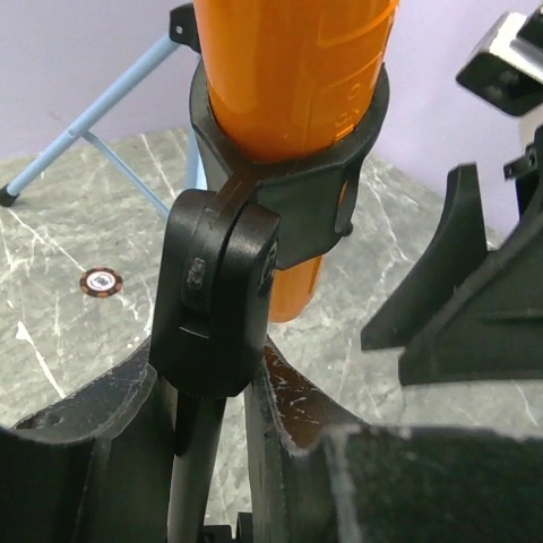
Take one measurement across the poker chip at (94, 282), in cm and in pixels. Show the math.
Real span: about 4.0 cm
Edge pixels: (80, 282), (122, 282)
Span in the image = 122 - 80 = 42 px
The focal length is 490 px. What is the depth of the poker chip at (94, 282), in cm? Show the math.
Distance = focal length * real span / span in the image = 490 * 4.0 / 42 = 46.7 cm
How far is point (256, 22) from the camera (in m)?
0.07
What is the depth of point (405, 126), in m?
0.78
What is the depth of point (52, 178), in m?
0.60
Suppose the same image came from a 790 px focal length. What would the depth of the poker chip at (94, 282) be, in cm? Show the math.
Distance = focal length * real span / span in the image = 790 * 4.0 / 42 = 75.2 cm
